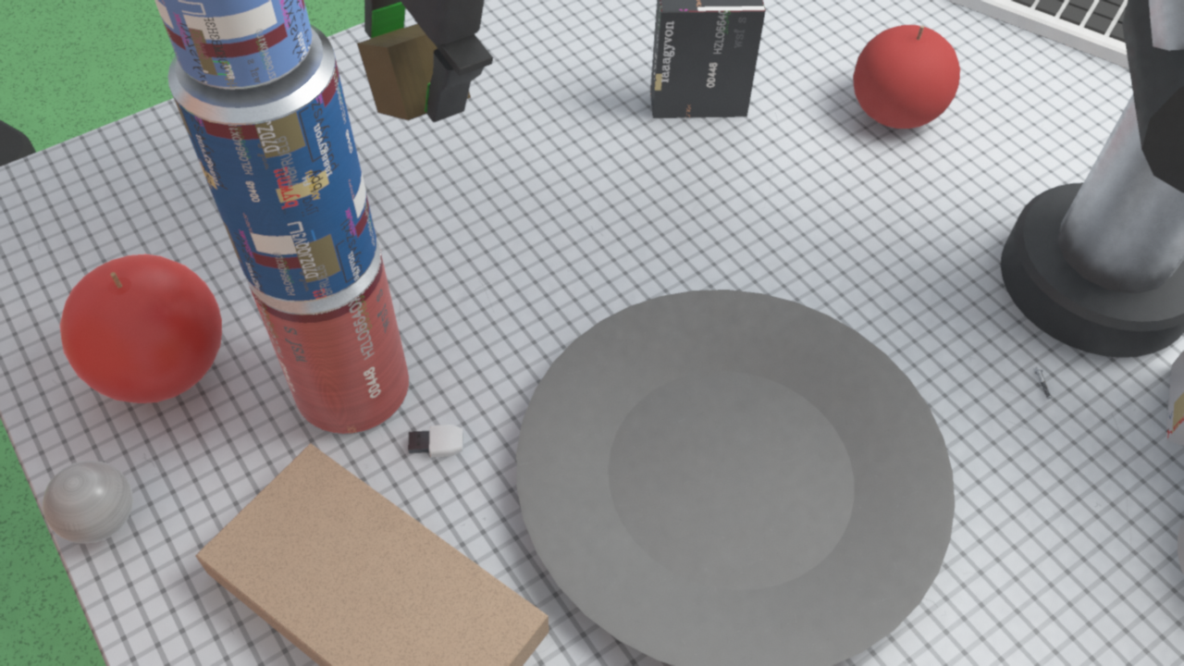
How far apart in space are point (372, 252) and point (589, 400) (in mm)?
160

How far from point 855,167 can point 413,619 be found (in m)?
0.43

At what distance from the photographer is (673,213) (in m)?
0.71

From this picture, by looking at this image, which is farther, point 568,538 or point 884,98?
point 884,98

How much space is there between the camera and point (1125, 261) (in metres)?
0.61

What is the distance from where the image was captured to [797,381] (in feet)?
2.06

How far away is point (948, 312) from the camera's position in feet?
2.19

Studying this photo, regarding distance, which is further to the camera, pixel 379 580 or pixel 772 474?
pixel 772 474

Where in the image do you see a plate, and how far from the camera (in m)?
[734,482], 0.592 m

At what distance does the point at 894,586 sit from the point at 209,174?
382mm

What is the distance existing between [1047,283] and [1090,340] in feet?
0.14

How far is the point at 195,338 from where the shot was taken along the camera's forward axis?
58.5 centimetres

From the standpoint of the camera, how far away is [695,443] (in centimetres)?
60.6

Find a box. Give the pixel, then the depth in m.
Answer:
(364, 577), 0.536 m

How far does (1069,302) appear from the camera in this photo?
2.067ft

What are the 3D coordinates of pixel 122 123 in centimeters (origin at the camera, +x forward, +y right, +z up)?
(75.5, -32.9, 14.7)

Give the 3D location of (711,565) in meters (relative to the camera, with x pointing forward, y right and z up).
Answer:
(0.563, 0.063, -0.122)

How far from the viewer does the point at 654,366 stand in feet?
2.07

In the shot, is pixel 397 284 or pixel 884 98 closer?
pixel 397 284
